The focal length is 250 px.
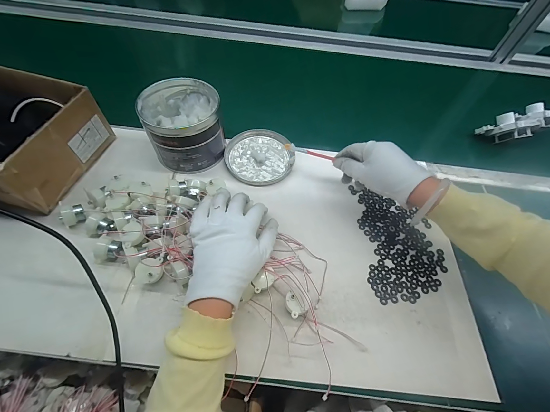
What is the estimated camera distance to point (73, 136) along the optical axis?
390mm

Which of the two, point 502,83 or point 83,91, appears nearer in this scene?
point 83,91

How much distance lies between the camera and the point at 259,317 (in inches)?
12.92

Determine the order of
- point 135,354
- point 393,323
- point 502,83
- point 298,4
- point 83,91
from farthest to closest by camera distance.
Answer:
point 298,4, point 502,83, point 83,91, point 393,323, point 135,354

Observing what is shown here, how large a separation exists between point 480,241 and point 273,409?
0.387m

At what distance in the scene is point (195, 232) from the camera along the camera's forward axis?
1.050 ft

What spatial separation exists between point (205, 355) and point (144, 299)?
13.6 cm

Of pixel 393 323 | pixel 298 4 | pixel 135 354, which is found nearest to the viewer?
pixel 135 354

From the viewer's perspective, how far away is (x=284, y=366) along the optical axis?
11.76 inches

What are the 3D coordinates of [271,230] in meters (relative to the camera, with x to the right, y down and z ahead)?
(-0.005, 0.035, 0.355)

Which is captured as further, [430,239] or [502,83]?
[502,83]

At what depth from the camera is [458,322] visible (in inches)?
13.30

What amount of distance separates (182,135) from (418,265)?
41.9cm

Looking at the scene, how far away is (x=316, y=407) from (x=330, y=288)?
0.582ft

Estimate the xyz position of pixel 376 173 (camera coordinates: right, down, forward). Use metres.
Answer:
(0.135, -0.043, 0.332)

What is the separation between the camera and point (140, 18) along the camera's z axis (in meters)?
0.759

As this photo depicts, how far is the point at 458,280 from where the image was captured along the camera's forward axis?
0.369 metres

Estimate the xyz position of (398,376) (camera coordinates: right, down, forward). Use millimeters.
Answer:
(147, 203, 297)

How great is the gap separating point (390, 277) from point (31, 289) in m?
0.490

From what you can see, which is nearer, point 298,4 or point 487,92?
point 487,92

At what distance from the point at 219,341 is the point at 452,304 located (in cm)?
32.0

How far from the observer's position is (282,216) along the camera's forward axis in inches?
16.30

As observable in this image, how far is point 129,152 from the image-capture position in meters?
0.455
